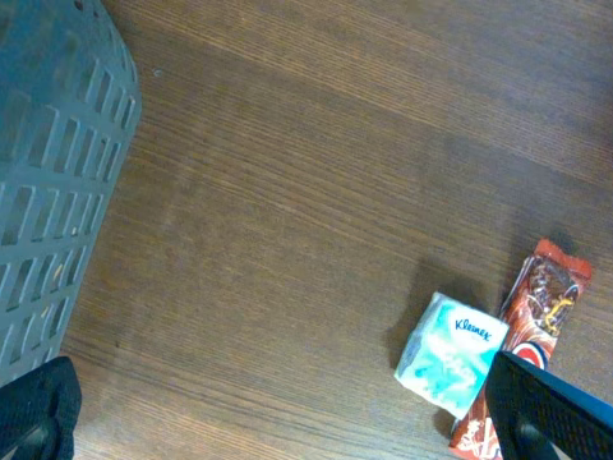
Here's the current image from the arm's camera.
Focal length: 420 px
The spot at pixel (139, 145) is more remote from the camera than the spot at pixel (0, 401) by 25 cm.
The spot at pixel (351, 210) lies at roughly 33 cm from the camera.
Measured from the camera, the spot at pixel (210, 247) is 32 cm away.
The estimated distance from the spot at pixel (139, 145) to the spot at pixel (351, 210) is 18 cm.
The spot at pixel (354, 267) sits 33 cm from the camera.
The distance from the camera to the spot at pixel (367, 378) is 33 cm.
The estimated depth of the spot at pixel (385, 417) from the camera is 33 cm.
Going straight from the spot at pixel (210, 247) to the spot at pixel (367, 378) covers 16 cm.
